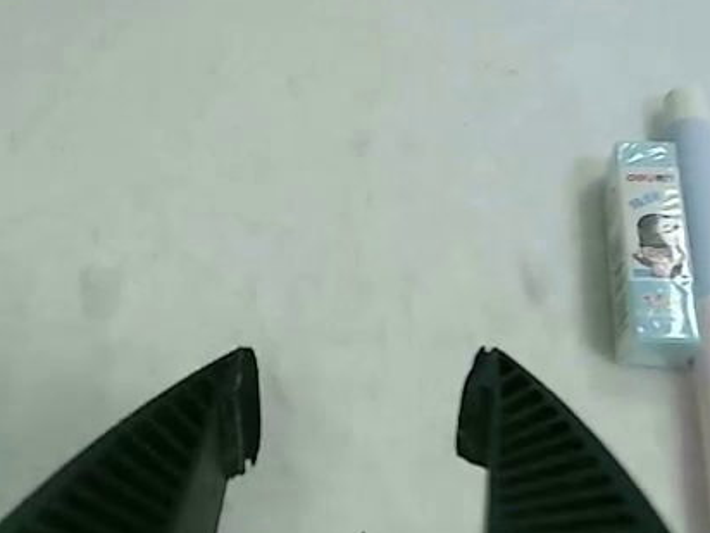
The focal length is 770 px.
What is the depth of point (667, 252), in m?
0.191
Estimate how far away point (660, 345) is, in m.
0.183
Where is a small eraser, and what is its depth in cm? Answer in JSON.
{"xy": [645, 206], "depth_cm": 19.8}
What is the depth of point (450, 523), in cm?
18.7
